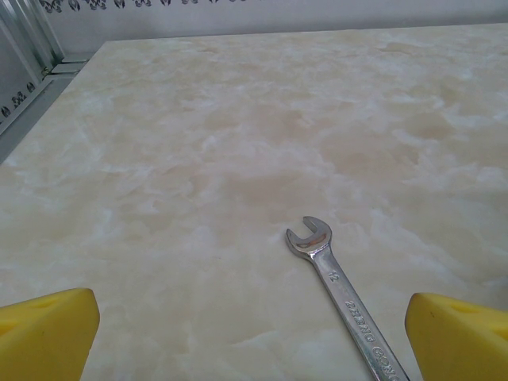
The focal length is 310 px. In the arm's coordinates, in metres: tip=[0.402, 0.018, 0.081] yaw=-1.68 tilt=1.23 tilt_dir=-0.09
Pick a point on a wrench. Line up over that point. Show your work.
Wrench: pixel (341, 296)
Where the gripper would land: (256, 370)
Error right in the picture ≈ 0.045 m
Error up in the picture ≈ 0.032 m
Picture right, in the arm's axes = (cos(yaw), sin(yaw)) = (cos(-1.68), sin(-1.68)) = (-0.109, -0.994)
Picture up, in the arm's axes = (-sin(yaw), cos(yaw)) = (0.994, -0.109)
Move = error right · picture right + error up · picture up = 0.045 · (-0.109, -0.994) + 0.032 · (0.994, -0.109) = (0.027, -0.048) m
New position = tip + move = (0.402, 0.018) + (0.027, -0.048) = (0.429, -0.030) m
Distance to move = √(0.027² + (-0.048)²) = 0.055 m
Lined up before the move (within 0.02 m)? 0.055 ≥ 0.02, so no
